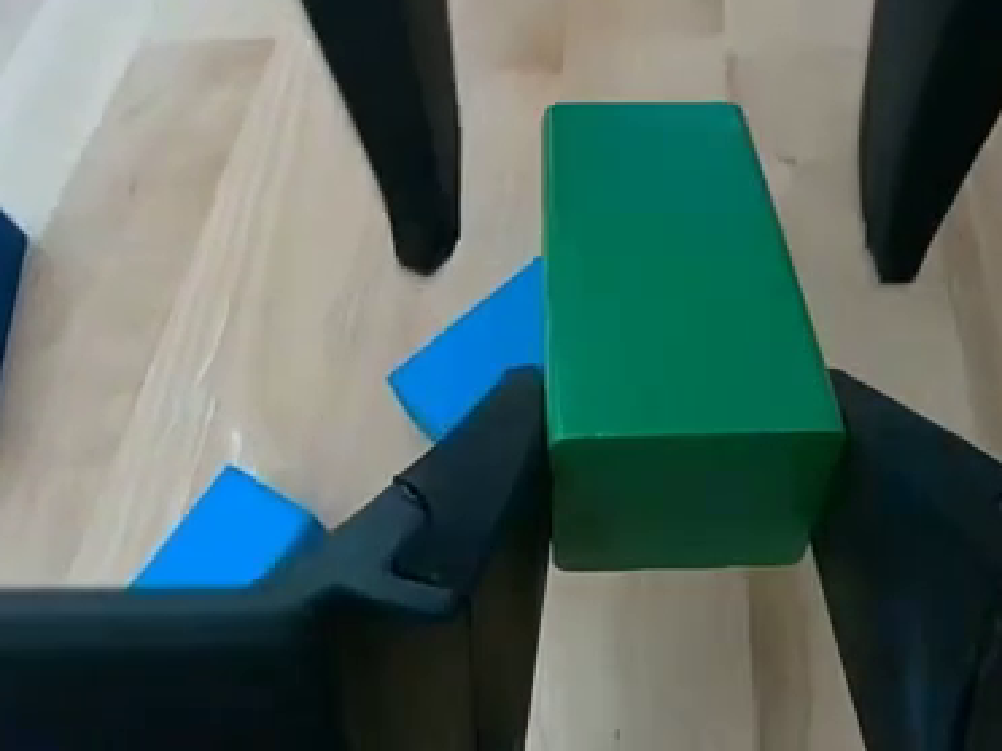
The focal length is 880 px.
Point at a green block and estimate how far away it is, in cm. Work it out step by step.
Pixel: (693, 413)
Edges: (549, 338), (813, 332)
Span in the image = √((813 − 549)² + (338 − 332)²) = 264 px
Real span ≈ 2.8 cm
Depth = focal length × real span / span in the image = 880 × 2.8 / 264 = 9.3 cm
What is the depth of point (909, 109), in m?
0.096
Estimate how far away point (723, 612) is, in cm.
16.2
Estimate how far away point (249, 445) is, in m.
0.194
